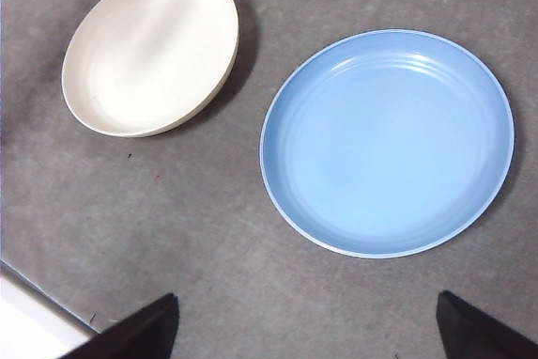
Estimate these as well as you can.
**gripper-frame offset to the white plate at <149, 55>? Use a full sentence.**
In the tool frame, the white plate at <149, 55> is offset from the fingertips by 166 mm to the left, 56 mm up and 369 mm forward.

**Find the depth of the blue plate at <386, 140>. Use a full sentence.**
The blue plate at <386, 140> lies at roughly 359 mm from the camera.

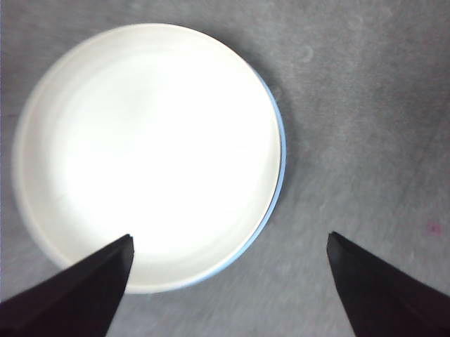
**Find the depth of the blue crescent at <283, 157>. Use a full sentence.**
The blue crescent at <283, 157> lies at roughly 237 mm from the camera.

